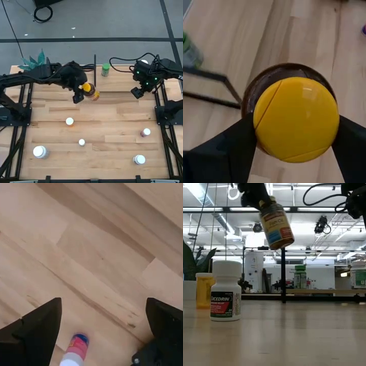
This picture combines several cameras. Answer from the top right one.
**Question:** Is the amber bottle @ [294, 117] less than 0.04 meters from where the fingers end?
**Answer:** yep

